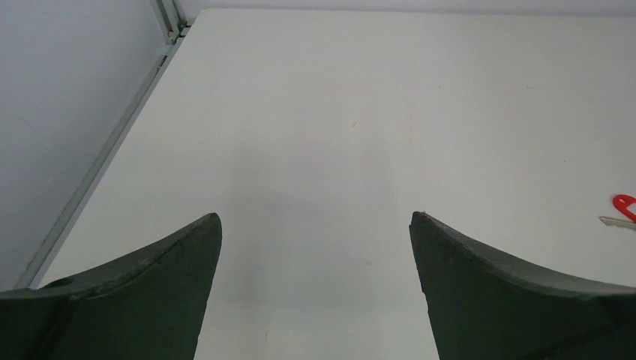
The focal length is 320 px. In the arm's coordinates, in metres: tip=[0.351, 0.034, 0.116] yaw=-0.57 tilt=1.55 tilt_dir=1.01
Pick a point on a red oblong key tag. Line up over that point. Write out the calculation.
Red oblong key tag: at (621, 200)
Going straight down, the gripper lands at: (321, 299)
Gap right in the picture ≈ 0.267 m
Gap up in the picture ≈ 0.084 m
Picture right, in the arm's axes = (cos(yaw), sin(yaw)) = (cos(-0.57), sin(-0.57)) = (0.842, -0.540)
Picture up, in the arm's axes = (-sin(yaw), cos(yaw)) = (0.540, 0.842)
Move = gap right · picture right + gap up · picture up = 0.267 · (0.842, -0.540) + 0.084 · (0.540, 0.842) = (0.270, -0.073) m
Goal = tip + move = (0.351, 0.034) + (0.270, -0.073) = (0.621, -0.039) m
Length of the move = √(0.270² + (-0.073)²) = 0.280 m
Lined up already (within 0.02 m)? 0.280 ≥ 0.02, so no
